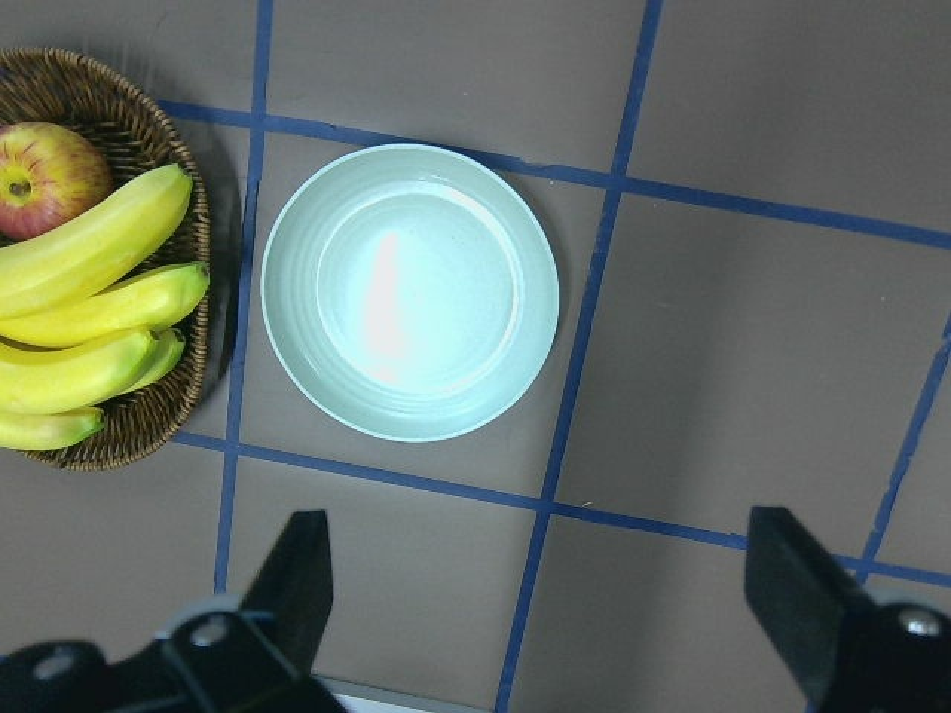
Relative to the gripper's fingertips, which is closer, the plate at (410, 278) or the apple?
The plate
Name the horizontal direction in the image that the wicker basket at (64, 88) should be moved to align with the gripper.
Right
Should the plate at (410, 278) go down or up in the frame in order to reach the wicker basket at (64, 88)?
Up
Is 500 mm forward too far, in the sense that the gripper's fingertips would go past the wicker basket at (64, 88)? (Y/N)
Y
